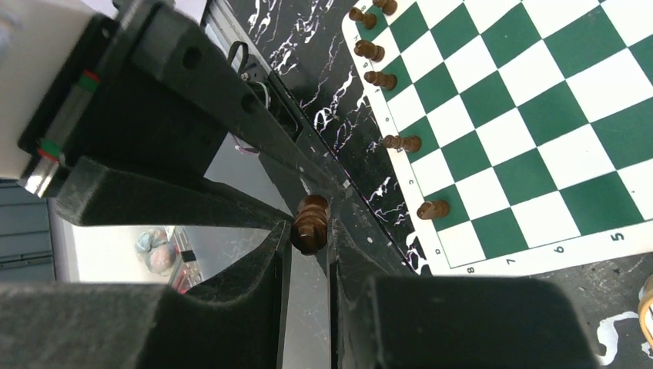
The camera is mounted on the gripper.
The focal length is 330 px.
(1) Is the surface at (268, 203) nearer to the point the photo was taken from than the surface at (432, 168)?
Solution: no
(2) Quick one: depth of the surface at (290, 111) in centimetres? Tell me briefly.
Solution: It's 49.4 centimetres away.
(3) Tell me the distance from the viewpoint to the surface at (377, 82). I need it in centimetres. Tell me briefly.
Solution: Maybe 34.1 centimetres.
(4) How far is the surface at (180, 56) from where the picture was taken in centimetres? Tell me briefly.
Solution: Roughly 10.6 centimetres from the viewpoint.
